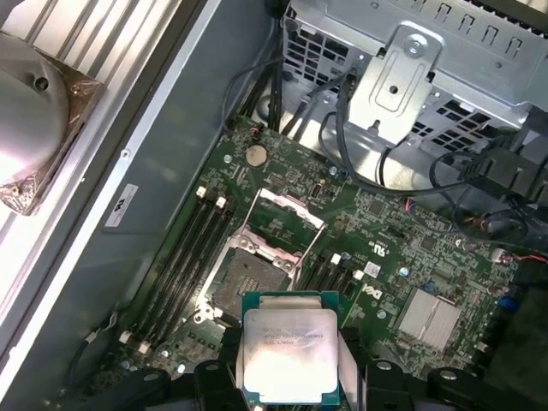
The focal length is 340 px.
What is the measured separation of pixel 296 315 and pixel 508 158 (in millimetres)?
204

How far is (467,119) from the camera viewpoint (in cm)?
26.6

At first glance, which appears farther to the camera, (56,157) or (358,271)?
(56,157)

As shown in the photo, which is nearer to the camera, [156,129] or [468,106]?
[156,129]

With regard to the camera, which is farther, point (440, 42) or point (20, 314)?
point (440, 42)

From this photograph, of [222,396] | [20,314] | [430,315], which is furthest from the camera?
[430,315]

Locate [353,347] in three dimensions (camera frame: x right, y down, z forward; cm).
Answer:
(3.1, 5.3, 13.1)

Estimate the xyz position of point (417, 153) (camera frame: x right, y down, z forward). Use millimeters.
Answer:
(145, -55, 338)

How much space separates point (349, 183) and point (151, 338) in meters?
0.233

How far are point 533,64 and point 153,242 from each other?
1.082 feet

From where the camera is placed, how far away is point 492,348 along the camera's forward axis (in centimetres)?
30.5

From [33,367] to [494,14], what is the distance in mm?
401

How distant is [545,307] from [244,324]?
0.833 feet

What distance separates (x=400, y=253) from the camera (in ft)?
1.041

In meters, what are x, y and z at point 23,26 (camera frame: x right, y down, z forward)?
(-0.269, -0.197, 0.364)

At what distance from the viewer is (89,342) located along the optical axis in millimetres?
273

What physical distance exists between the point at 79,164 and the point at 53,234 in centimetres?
21.1

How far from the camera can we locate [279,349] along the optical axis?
153 mm

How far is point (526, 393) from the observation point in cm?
24.8

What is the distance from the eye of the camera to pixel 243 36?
264mm

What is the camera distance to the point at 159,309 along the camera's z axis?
1.041 feet

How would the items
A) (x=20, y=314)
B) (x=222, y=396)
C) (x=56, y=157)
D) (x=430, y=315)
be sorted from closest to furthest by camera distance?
(x=222, y=396), (x=20, y=314), (x=430, y=315), (x=56, y=157)

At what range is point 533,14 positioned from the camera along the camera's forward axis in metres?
0.247
